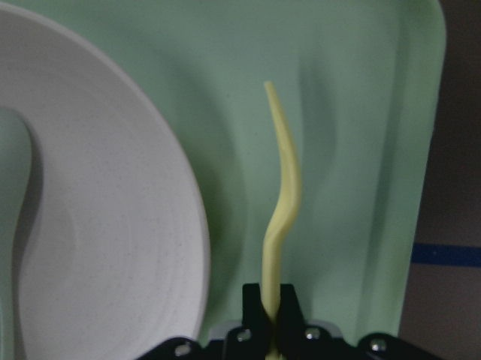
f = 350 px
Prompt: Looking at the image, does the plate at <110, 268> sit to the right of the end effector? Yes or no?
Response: No.

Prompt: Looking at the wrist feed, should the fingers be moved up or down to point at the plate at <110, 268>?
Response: Up.

